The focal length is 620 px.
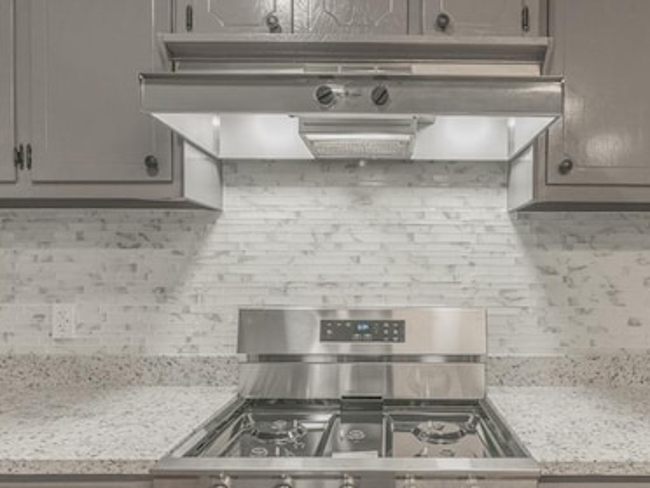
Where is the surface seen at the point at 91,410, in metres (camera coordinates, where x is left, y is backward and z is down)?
(0.63, -1.70, 0.45)

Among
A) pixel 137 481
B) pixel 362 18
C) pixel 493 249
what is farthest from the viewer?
pixel 493 249

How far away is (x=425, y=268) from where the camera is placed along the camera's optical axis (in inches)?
78.4

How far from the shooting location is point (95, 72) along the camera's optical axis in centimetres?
168

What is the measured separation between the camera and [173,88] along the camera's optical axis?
4.34 ft

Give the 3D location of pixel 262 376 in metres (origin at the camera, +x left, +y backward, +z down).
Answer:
(0.19, -1.88, 0.40)

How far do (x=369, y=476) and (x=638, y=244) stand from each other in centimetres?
123

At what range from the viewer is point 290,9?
1.63 m

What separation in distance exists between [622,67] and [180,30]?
1.18 m

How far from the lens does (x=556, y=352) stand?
6.48 ft

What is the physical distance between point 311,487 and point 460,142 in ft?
3.26

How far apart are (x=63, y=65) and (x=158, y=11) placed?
0.96 feet

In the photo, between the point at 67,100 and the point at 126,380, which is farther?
the point at 126,380

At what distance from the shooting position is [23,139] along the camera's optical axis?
5.56 ft

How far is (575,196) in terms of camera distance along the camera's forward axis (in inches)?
65.0

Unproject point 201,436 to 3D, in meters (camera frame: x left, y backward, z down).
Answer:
(0.29, -1.49, 0.46)

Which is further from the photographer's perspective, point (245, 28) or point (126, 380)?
point (126, 380)

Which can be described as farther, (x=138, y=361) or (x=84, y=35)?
(x=138, y=361)

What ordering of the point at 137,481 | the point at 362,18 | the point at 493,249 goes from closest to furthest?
the point at 137,481 < the point at 362,18 < the point at 493,249

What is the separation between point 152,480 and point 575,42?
151 cm

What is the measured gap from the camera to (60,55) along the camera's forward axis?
169 cm

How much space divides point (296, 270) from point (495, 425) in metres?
0.77

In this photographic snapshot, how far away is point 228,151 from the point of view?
1881 millimetres
